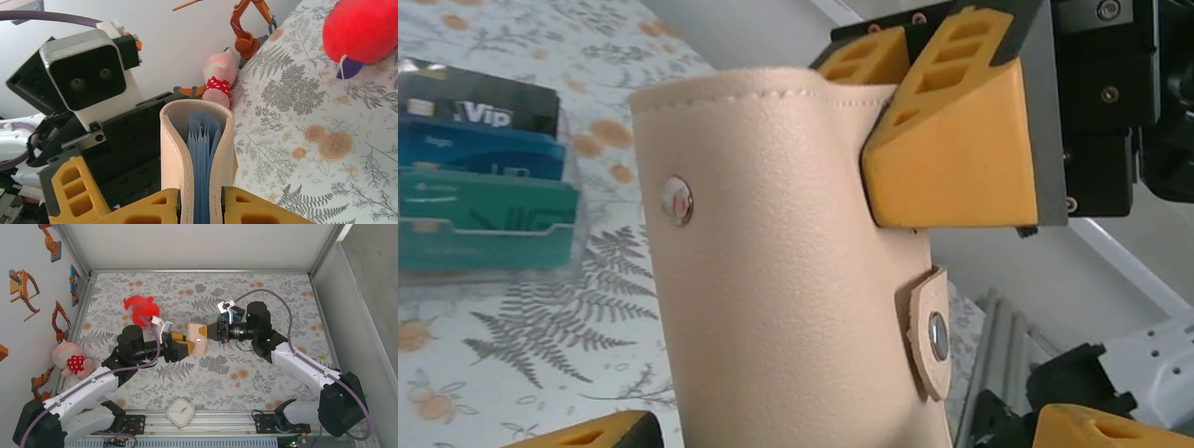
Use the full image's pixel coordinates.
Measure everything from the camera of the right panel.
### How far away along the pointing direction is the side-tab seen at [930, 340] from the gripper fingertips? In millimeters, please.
17 mm

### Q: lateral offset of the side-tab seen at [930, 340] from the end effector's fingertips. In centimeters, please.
Right 1.6 cm

